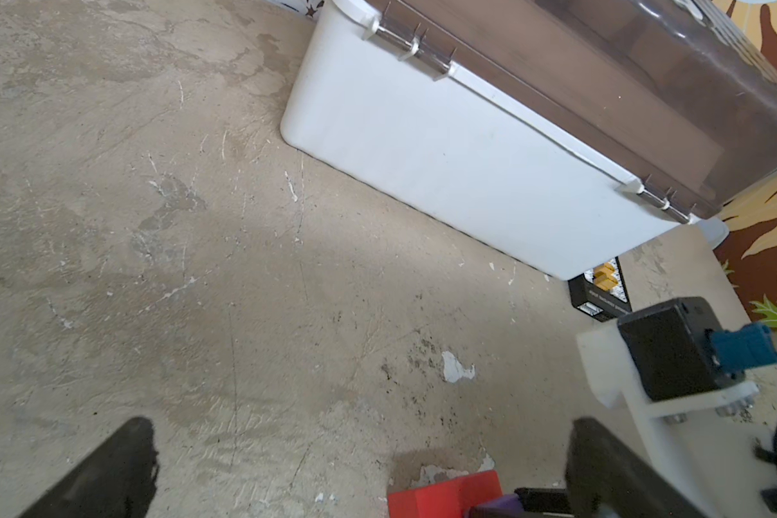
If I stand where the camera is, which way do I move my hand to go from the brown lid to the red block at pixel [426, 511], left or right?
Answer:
left
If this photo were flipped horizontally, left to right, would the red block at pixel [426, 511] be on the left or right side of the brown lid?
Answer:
right
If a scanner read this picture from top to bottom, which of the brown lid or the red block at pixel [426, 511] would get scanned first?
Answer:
the brown lid
